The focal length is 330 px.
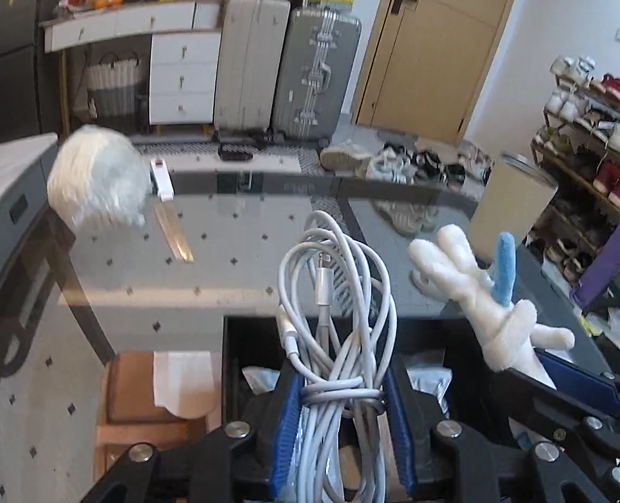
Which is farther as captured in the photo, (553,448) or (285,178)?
(285,178)

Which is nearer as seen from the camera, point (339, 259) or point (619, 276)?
point (339, 259)

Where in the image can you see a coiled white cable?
[342, 332]

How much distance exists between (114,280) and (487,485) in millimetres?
313

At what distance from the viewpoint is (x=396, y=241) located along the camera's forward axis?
392 mm

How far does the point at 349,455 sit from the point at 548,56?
2324mm

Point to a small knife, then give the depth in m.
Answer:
(170,215), 0.346 m

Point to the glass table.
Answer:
(239, 258)

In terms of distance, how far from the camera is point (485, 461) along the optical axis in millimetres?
55

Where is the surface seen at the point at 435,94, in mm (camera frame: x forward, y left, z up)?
(2023, -855, 1136)

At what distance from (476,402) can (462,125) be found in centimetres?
250.3

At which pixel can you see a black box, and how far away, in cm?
(239, 353), 16.4 cm

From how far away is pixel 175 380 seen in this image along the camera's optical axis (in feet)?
0.656

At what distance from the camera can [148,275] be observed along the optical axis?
0.919 ft

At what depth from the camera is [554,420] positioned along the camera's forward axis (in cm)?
8.0

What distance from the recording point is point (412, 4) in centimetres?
155.8

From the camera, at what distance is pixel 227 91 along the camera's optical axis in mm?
1434

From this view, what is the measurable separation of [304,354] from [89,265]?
10.74 inches

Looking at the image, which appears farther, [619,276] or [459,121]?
[459,121]

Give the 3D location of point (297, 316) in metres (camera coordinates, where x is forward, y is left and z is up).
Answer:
(0.126, 0.005, -0.025)

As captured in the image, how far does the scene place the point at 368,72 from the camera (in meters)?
1.880
